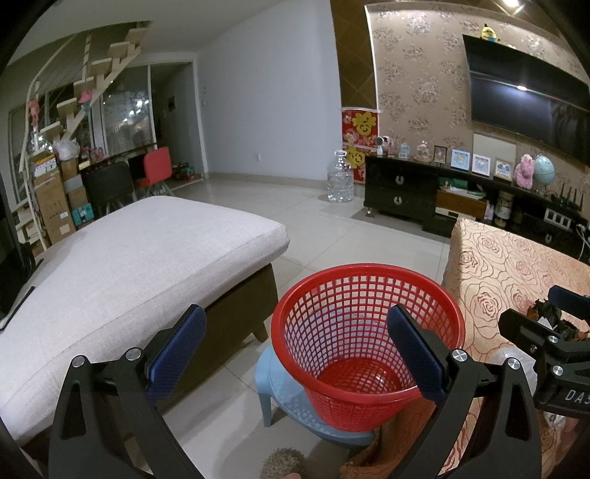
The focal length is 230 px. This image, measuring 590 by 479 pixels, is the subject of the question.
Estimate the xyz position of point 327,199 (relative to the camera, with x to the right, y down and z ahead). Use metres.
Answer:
(0.279, -0.406, 1.962)

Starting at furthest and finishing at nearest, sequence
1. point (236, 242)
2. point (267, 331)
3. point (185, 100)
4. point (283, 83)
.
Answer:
1. point (185, 100)
2. point (283, 83)
3. point (267, 331)
4. point (236, 242)

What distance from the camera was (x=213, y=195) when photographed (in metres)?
2.426

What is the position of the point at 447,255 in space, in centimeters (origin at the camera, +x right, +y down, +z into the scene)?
(85.6, 5.9, 108.0)

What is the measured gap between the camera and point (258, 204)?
1981 millimetres

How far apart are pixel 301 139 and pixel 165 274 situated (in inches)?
83.72

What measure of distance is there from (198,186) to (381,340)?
315.1 cm

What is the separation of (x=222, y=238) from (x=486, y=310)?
20.89 inches

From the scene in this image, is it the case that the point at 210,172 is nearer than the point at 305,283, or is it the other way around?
the point at 305,283

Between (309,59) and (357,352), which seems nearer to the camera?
(357,352)

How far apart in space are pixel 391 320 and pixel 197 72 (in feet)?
13.198

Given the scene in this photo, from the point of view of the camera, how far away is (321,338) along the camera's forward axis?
1.070 feet

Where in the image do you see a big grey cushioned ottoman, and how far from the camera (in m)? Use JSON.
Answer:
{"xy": [125, 265], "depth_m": 0.388}

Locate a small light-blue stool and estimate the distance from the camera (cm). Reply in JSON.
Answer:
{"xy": [295, 402], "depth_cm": 29.4}

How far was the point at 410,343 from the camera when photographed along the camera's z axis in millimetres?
82

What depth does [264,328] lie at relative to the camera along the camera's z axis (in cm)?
69.7

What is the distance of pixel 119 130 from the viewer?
2139mm

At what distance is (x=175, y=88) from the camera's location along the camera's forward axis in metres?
2.977

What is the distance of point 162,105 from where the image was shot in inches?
134.12

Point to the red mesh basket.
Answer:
[365, 343]
